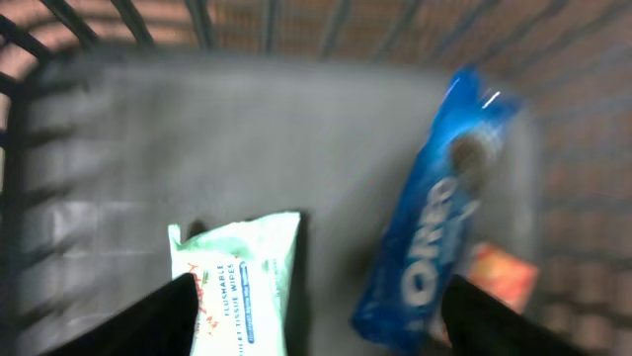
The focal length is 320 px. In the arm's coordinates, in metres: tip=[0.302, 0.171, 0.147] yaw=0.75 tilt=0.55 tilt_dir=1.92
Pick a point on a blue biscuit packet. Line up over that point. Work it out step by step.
Blue biscuit packet: pixel (425, 236)
Going straight down, the gripper lands at: (276, 241)
Offset right in the image ≈ 0.098 m
Offset up in the image ≈ 0.002 m
Image right, in the arm's axes = (cos(yaw), sin(yaw)) = (cos(0.75), sin(0.75)) = (0.732, 0.682)
Image up, in the arm's axes = (-sin(yaw), cos(yaw)) = (-0.682, 0.732)
Move = offset right × image right + offset up × image up = 0.098 × (0.732, 0.682) + 0.002 × (-0.682, 0.732) = (0.070, 0.068) m
Target = tip + move = (0.302, 0.171) + (0.070, 0.068) = (0.372, 0.239) m
Length of the move = √(0.070² + 0.068²) = 0.098 m
Lined up already (within 0.02 m)? 0.098 ≥ 0.02, so no
